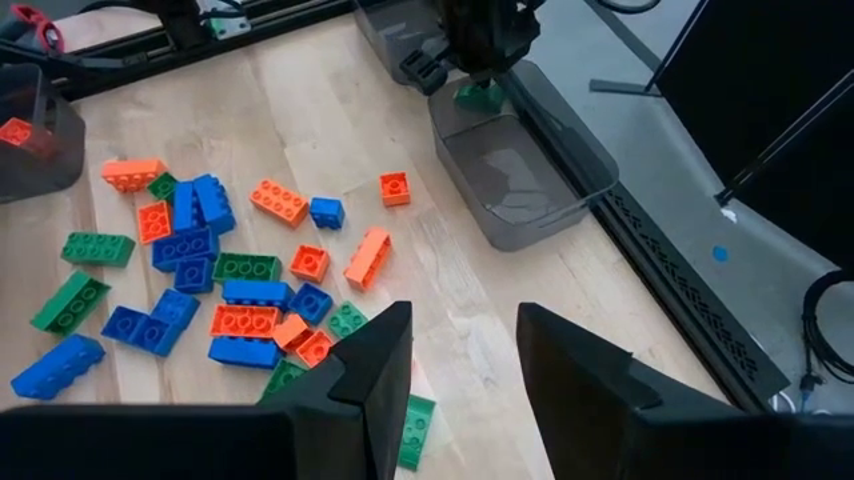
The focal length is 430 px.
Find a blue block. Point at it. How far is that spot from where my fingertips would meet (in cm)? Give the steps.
Where the fingertips would meet: at (471, 315), depth ≈ 10.9 cm
Blue block: at (67, 362), depth ≈ 40.9 cm
Forward = object depth − fingertip depth = 40.9 − 10.9 = 30.0 cm
Right of the fingertips ≈ -35.7 cm
Down from the fingertips ≈ 9.6 cm
Straight-line distance = √(forward² + right² + down²) = √(30.0² + (-35.7)² + 9.6²) = 47.6 cm
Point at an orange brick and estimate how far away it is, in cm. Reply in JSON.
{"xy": [274, 199], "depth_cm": 49.8}
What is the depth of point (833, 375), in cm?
119.7
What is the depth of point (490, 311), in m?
0.456
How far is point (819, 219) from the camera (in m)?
1.252
